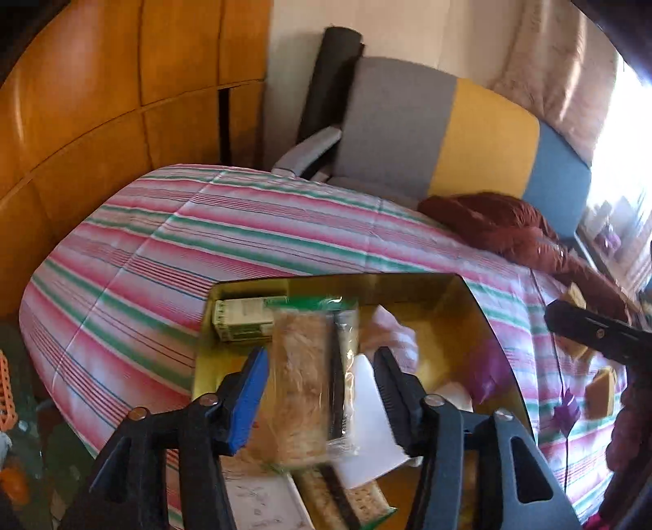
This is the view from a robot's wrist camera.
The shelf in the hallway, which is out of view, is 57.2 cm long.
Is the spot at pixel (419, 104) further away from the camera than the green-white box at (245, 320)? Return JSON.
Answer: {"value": true}
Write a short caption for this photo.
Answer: Gripper reaching toward a tray of assorted items
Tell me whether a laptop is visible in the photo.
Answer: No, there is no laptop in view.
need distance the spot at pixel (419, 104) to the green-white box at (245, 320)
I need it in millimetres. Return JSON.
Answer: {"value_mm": 916}
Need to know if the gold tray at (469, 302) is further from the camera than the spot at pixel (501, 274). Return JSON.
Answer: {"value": false}
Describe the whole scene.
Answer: A table with a pink, green and white striped cloth holds a gold tray of assorted items, including clear packaging and a green and white box. Black gripper jaws reach in from the bottom of the view. Behind the table are a chair with grey, yellow and blue sections, a curved wooden panel and a bright curtained window.
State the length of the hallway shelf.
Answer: The hallway shelf is 57.2 cm long.
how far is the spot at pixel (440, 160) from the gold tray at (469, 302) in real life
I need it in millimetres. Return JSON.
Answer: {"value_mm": 751}
